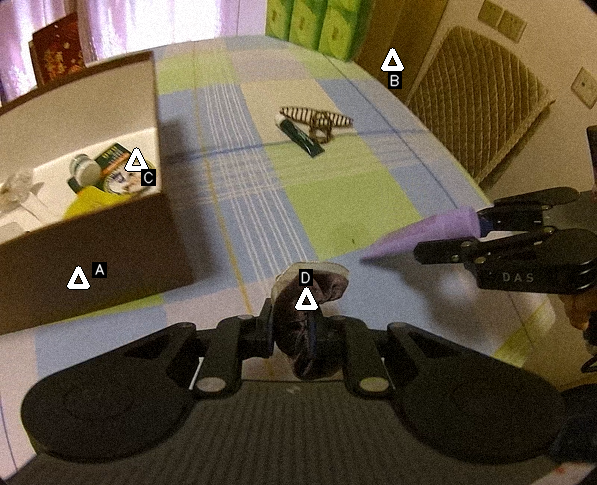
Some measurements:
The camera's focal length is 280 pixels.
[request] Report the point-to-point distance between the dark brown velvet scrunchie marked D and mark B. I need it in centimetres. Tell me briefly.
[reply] Looks like 101.2 cm.
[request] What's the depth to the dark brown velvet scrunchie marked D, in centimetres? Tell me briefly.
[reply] Depth: 13.2 cm.
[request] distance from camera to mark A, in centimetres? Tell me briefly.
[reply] It's 15.1 cm away.
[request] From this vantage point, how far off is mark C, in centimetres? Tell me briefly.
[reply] 29.4 cm, roughly.
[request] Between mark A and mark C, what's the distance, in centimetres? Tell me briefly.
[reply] I get 19.4 cm.
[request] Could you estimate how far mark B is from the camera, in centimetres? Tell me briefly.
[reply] The camera is 80.7 cm from mark B.
